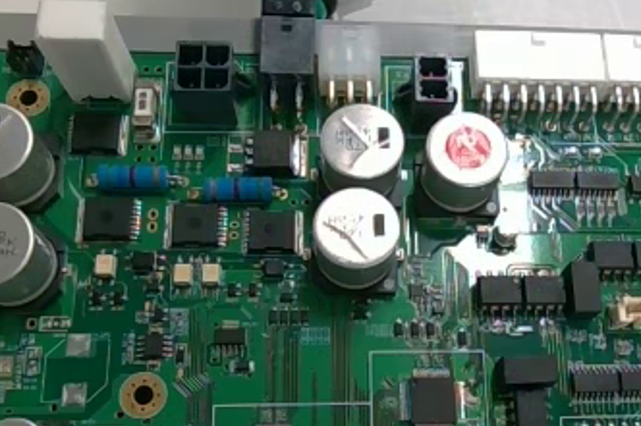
Find the distance between the white connector block at pixel (85, 49) and the camera.
=> 6.1 inches
I need the width of the white connector block at pixel (85, 49).
=> 0.7 inches
